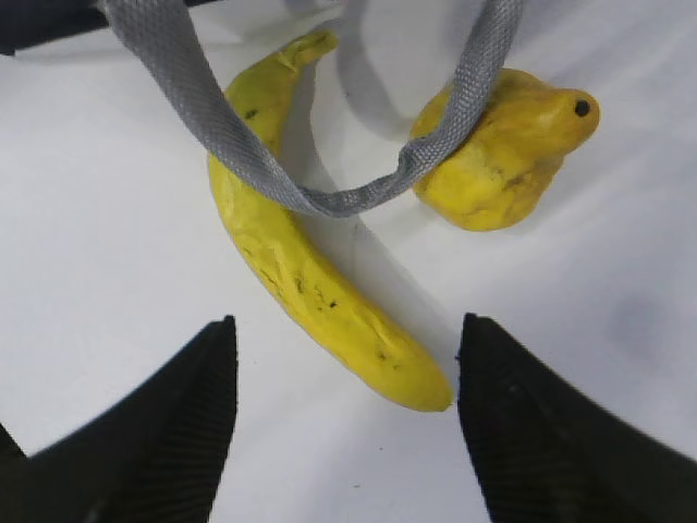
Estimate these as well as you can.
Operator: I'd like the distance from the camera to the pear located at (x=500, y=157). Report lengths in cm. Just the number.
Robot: 21.9
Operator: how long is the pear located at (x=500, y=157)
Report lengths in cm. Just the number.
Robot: 7.1
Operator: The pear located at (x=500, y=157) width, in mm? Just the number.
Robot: 39
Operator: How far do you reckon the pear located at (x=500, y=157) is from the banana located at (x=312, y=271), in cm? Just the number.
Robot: 9.4
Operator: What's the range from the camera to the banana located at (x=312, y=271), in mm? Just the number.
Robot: 237
